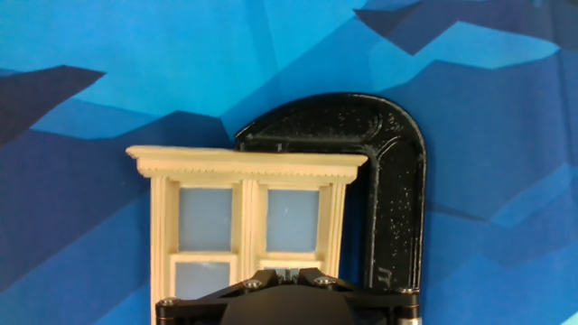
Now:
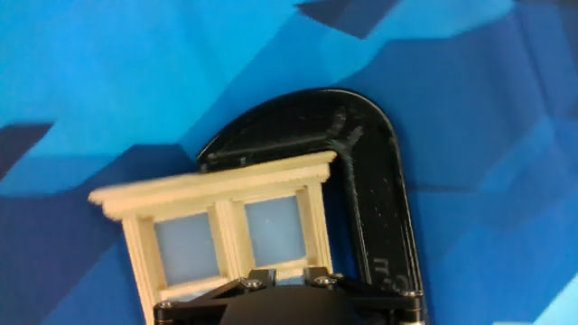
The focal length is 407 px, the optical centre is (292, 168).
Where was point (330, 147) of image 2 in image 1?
[363, 152]
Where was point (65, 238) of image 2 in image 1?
[91, 185]
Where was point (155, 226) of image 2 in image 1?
[180, 191]
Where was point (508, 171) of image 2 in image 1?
[523, 210]
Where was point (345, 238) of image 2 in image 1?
[356, 241]
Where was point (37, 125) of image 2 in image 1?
[89, 72]
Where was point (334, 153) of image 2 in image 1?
[366, 158]
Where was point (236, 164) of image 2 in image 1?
[272, 149]
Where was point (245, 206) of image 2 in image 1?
[268, 191]
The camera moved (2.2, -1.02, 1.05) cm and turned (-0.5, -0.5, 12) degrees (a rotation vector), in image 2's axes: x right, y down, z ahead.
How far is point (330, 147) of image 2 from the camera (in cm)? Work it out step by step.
Match in image 1: (363, 152)
Lens distortion: small
Corrected for the turn = (363, 152) rotated by (0.5, 0.5, -12) degrees = (361, 134)
Disparity in x = 361 - 330 = 31 px
Pixels from centre = 361 - 292 = 69 px
Depth = (focal length * move right - pixels from centre * move ahead) / disparity = (407 * 2.2 - 69 * 1.05) / 31 = (895.4 - 72.45) / 31 = 822.95 / 31 = 26.5 cm
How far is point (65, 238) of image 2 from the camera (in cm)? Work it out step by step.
Match in image 1: (91, 185)
Lens distortion: small
Corrected for the turn = (91, 185) rotated by (0.5, 0.5, -12) degrees = (103, 222)
Disparity in x = 103 - 65 = 38 px
Pixels from centre = 103 - 292 = -189 px
Depth = (focal length * move right - pixels from centre * move ahead) / disparity = (407 * 2.2 - (-189) * 1.05) / 38 = (895.4 - (-198.45)) / 38 = 1093.85 / 38 = 28.8 cm
